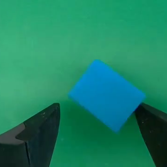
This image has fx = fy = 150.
(1) Give the two-axis move, ignoring depth, that centers the gripper on the blue cube located at (105,94).
Solution: 0.004m right, then 0.017m up
